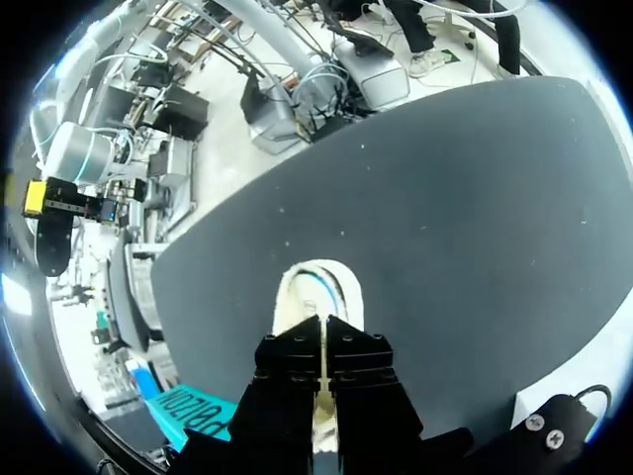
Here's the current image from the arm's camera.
Depth estimate for the sneaker seen at column 316, row 293, please. Answer in millimeters.
Answer:
172 mm
Distance from camera to the surface at column 345, row 291: does it exceed 400 mm? Write 1 for yes and 0 for no.
Answer:
0
How much is the distance from the surface at column 499, row 254 to the sneaker seen at column 316, row 293? Answer in millimeters.
Answer:
185 mm
Give me the range from the camera to the surface at column 438, row 293. Answer in millimeters.
Answer:
181 mm
I'm checking: the surface at column 499, row 254 further than 400 mm from the camera? Write 1 for yes and 0 for no.
Answer:
0
From the camera, how far is the surface at column 325, row 195? Answer in millimeters.
Answer:
234 mm
